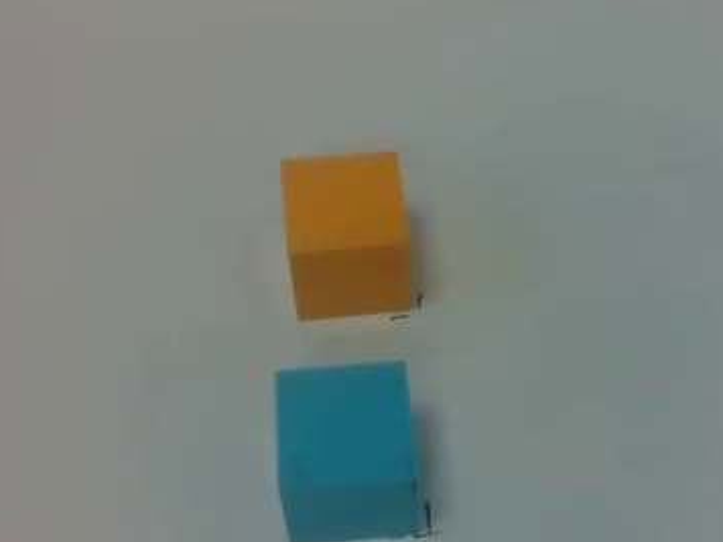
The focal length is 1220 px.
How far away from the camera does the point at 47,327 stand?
1.419 feet

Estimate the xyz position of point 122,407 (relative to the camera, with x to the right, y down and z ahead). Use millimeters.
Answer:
(-78, 45, 412)

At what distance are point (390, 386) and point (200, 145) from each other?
0.159 metres

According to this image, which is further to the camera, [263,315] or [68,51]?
[68,51]

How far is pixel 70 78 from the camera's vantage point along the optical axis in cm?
50.7

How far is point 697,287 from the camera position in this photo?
0.432m

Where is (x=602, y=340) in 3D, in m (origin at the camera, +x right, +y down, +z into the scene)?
(0.084, 0.024, 0.420)

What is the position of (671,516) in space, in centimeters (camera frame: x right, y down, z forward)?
(9.8, 7.7, 37.6)

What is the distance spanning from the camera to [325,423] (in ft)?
1.180

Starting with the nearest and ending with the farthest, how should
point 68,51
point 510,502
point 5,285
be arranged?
1. point 510,502
2. point 5,285
3. point 68,51

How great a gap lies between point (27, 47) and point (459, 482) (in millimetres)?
262

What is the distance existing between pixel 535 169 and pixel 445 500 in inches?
5.77

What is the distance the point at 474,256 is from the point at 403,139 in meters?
0.064

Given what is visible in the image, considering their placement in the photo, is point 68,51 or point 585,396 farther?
point 68,51

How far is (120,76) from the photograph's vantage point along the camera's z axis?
0.507m

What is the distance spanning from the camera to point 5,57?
1.691ft

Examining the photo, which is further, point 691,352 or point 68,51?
point 68,51

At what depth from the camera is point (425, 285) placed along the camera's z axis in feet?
1.437

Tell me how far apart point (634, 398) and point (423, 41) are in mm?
189

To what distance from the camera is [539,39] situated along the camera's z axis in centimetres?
51.4

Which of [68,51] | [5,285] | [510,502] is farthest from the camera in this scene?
[68,51]

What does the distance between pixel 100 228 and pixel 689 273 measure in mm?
214

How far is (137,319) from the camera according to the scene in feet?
1.422
